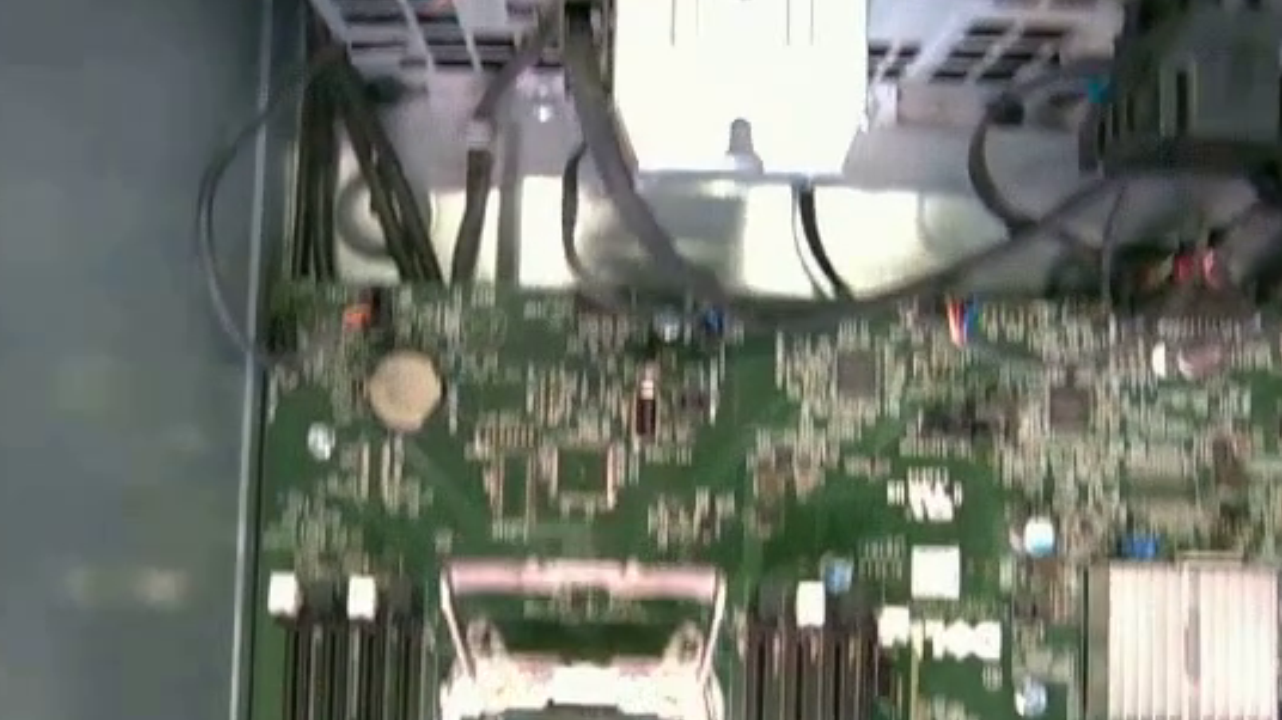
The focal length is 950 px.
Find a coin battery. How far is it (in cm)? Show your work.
Position in the image: (403, 388)
Opposite edges: (380, 419), (428, 357)
Size in pixels = √((428 - 380)² + (419 - 357)²) = 78 px
Actual size ≈ 2.1 cm
Depth = focal length · actual size / size in pixels = 950 · 2.1 / 78 = 25.6 cm
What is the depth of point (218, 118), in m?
0.23
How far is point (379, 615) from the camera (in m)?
0.25
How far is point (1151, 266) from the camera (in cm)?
25.7
